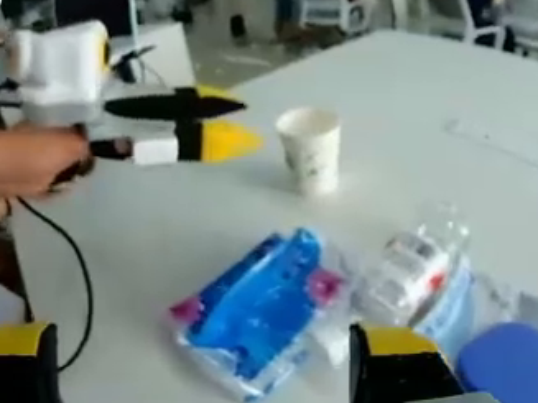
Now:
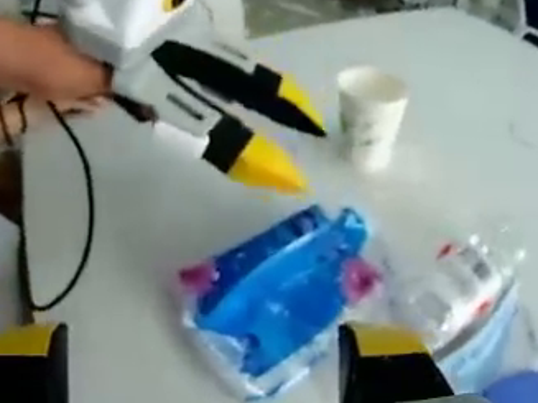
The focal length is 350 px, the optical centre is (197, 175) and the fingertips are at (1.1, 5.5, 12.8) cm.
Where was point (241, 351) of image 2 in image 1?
[233, 360]
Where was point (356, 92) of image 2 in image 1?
[294, 132]
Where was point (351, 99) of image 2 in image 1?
[291, 139]
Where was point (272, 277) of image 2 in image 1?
[246, 296]
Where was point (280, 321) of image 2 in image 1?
[262, 332]
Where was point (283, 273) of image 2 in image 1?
[256, 292]
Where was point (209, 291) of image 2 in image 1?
[198, 319]
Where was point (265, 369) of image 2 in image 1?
[256, 371]
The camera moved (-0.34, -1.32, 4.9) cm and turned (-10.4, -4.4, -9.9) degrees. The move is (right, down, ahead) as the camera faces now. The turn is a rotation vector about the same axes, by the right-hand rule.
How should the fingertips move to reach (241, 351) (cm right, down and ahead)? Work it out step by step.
In image 1: (233, 360)
Lens distortion: large, but it has little effect on this depth
Corrected for the turn = (233, 360) rotated by (10.4, 4.4, 9.9) degrees = (232, 292)
Parallax in y = 292 - 351 = -59 px
Pixels from centre = 292 - 175 = 117 px
Depth = (focal length * move down - pixels from centre * move ahead) / parallax = (350 * (-1.32) - 117 * 4.9) / (-59) = (-462 - 573.3) / (-59) = -1035.3 / (-59) = 17.5 cm
Right of the camera: about 2.4 cm
Down from the camera: about 9.7 cm
From the fingertips = (right, down, depth) - fingertips = (2.4, 9.7, 17.5) - (1.1, 5.5, 12.8) = (1.3, 4.2, 4.7) cm
Between the fingers? no
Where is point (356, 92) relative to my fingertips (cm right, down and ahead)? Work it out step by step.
In image 1: (294, 132)
Lens distortion: too large to triangulate
Depth by eye: about 30.8 cm
Right of the camera: about 15.3 cm
Down from the camera: about -8.0 cm
From the fingertips = (right, down, depth) - fingertips = (15.3, -8.0, 30.8) - (1.1, 5.5, 12.8) = (14.2, -13.5, 18.0) cm
Between the fingers? no
